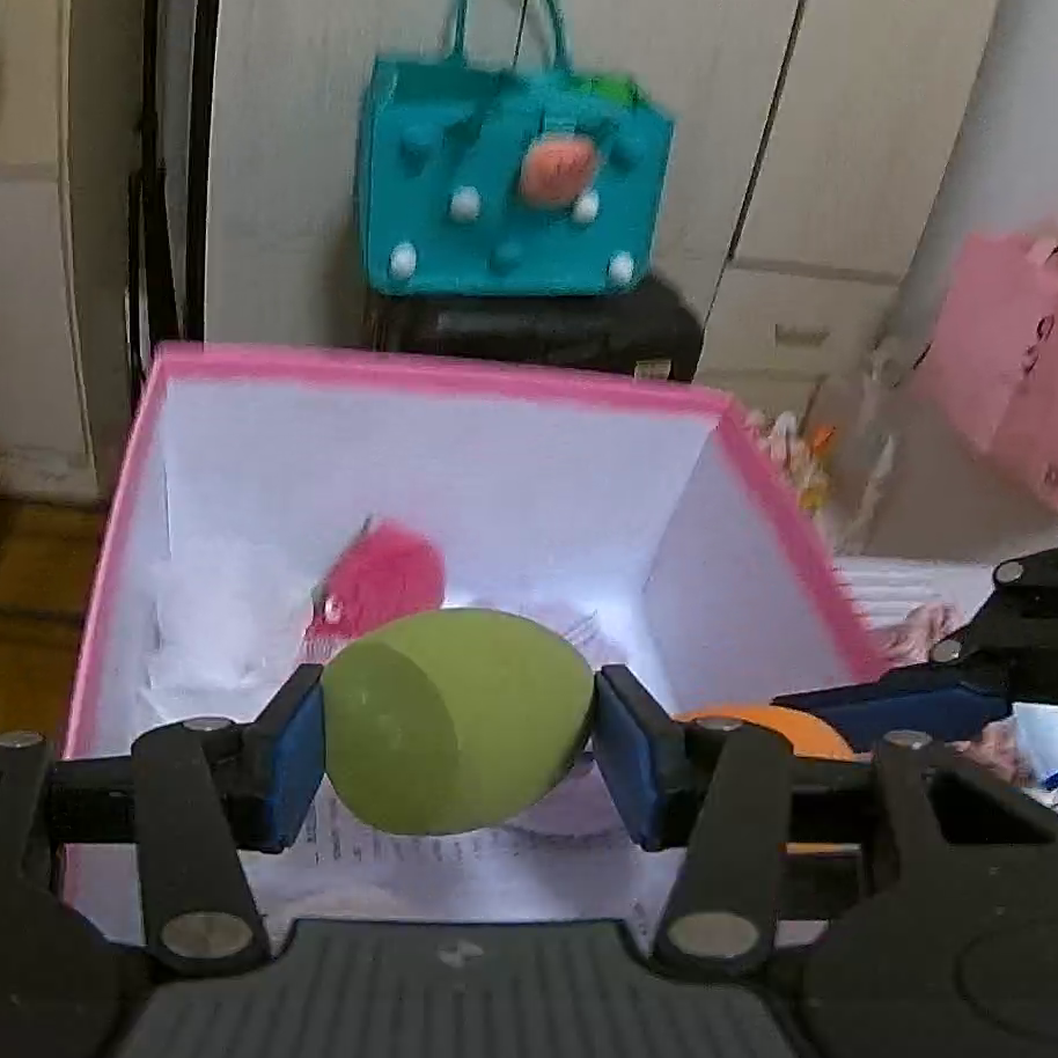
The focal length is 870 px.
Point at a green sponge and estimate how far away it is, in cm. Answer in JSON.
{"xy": [455, 721], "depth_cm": 12.5}
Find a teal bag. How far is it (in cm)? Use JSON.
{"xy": [516, 189], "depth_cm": 78.7}
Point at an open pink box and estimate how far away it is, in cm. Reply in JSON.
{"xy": [445, 374], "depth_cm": 28.9}
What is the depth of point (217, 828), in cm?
7.9
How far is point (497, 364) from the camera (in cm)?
86.6
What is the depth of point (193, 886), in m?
0.068
